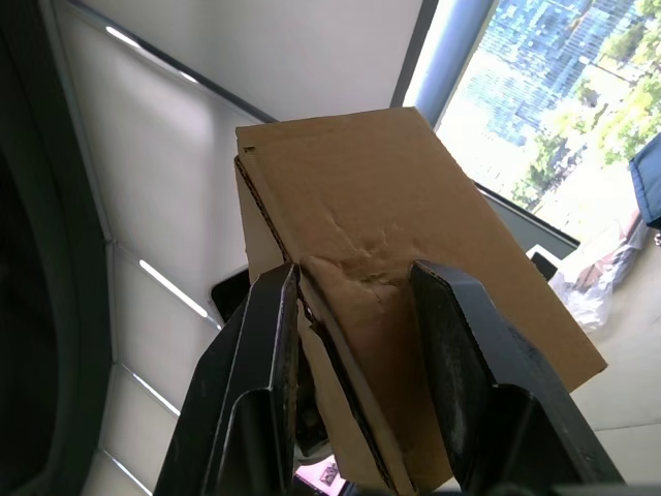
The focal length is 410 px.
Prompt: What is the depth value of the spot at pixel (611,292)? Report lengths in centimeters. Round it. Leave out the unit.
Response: 59

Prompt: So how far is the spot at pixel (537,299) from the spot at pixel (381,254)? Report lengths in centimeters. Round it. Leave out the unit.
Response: 5

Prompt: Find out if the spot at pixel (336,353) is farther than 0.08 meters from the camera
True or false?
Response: true

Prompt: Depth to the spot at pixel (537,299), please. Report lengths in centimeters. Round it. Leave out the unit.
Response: 11

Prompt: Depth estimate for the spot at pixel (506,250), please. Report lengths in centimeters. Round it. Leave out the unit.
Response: 13

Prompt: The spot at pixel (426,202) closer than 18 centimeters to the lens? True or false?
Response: true

